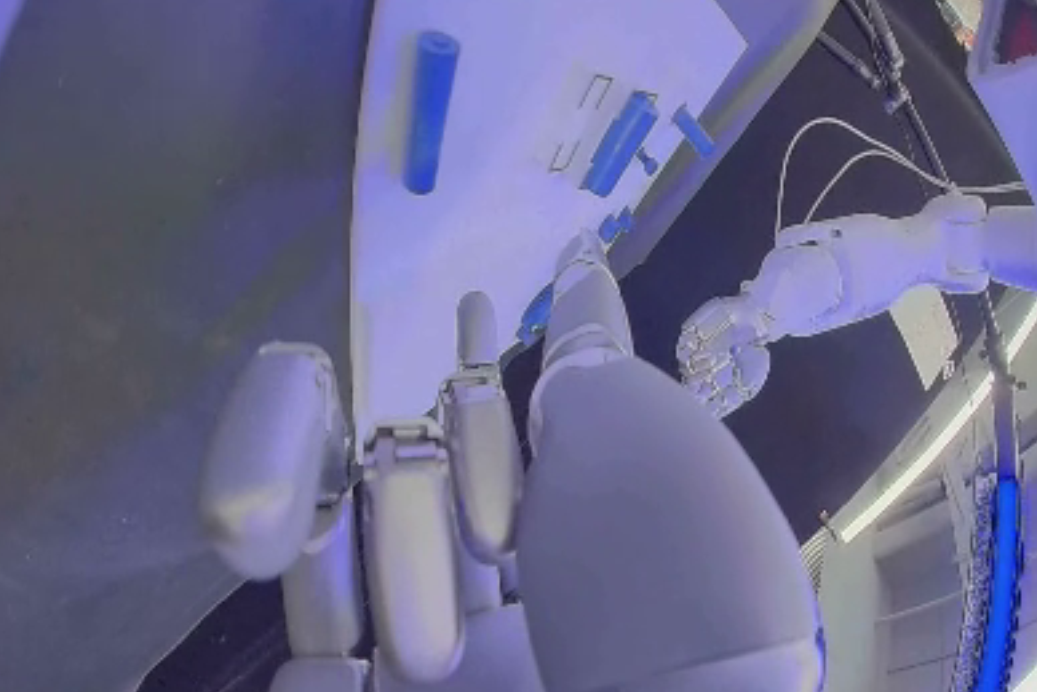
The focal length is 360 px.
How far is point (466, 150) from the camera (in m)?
0.15
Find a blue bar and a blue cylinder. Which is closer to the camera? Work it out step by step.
Blue bar: at (637, 118), depth ~ 19.0 cm
Blue cylinder: at (436, 54), depth ~ 8.8 cm
Depths: 8.8 < 19.0
Closer: blue cylinder
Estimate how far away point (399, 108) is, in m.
0.11
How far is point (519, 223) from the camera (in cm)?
24.0
